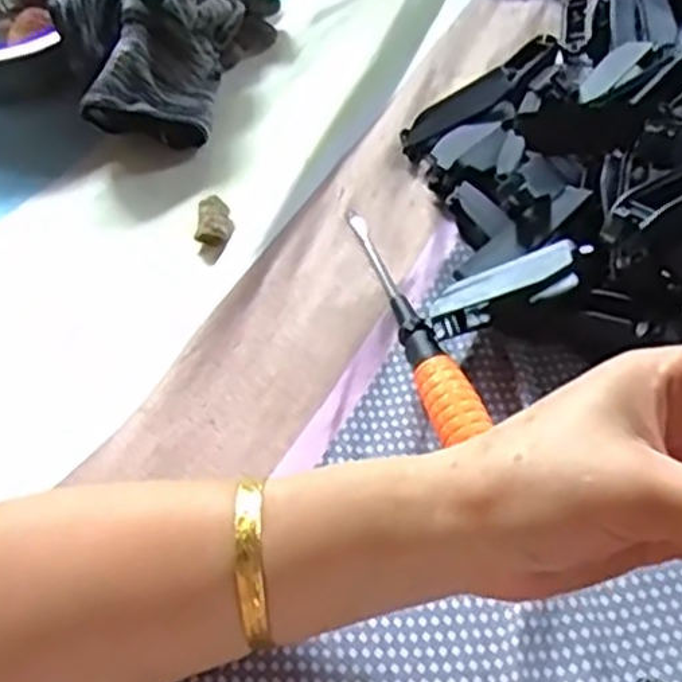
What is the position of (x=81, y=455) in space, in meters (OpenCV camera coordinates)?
(-0.111, 0.049, 0.358)

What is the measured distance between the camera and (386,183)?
0.45 meters

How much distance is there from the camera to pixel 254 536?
25.8cm

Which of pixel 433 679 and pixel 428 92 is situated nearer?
pixel 433 679

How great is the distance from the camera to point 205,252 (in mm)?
425

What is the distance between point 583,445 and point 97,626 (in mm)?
154

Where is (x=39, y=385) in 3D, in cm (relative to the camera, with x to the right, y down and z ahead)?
(-13.9, 2.1, 38.7)

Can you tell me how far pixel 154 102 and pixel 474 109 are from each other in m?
0.17

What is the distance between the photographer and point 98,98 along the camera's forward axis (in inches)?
17.43

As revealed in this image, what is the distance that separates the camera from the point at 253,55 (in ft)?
1.71

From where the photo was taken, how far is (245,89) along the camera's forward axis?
50.6 centimetres

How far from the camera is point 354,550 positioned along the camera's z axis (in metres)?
0.25

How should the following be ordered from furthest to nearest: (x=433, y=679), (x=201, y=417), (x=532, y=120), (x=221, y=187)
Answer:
(x=221, y=187) → (x=532, y=120) → (x=201, y=417) → (x=433, y=679)

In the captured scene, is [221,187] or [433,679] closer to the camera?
[433,679]

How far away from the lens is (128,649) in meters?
0.26

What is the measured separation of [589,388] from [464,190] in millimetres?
202

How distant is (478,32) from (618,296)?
0.24 m

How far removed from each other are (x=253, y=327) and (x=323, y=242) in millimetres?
63

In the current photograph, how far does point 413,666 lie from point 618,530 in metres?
0.11

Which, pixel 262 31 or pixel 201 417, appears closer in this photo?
pixel 201 417

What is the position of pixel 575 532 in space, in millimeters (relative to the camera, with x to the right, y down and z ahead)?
(63, 51, 228)

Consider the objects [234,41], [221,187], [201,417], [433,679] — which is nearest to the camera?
[433,679]

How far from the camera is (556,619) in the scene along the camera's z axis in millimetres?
308
